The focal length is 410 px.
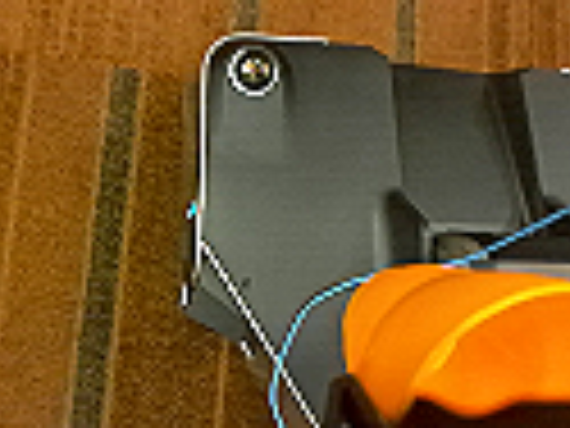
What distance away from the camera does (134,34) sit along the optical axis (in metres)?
0.715

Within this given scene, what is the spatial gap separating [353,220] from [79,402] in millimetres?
531

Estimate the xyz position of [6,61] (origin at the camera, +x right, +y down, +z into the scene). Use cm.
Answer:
(-45.1, -24.8, 67.2)

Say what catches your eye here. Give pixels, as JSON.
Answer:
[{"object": "orange bowl", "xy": [508, 343]}]

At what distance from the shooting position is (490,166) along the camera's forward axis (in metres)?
0.542

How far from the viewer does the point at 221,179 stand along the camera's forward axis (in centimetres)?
44.0

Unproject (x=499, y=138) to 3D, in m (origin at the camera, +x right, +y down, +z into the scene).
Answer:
(0.290, -0.102, 0.557)

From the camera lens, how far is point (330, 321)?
40.9 cm

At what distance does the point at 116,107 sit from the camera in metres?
0.699

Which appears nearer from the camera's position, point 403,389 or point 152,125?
point 403,389

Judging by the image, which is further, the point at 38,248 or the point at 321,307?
the point at 38,248

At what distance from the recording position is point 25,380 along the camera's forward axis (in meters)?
0.639

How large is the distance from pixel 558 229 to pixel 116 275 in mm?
644

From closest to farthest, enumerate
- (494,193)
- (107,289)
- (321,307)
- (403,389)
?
(403,389) < (321,307) < (494,193) < (107,289)

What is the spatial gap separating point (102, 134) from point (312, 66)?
0.394 meters

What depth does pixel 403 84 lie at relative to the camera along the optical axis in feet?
1.782

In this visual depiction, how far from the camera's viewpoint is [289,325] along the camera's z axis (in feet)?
1.333

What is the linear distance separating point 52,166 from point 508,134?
689mm
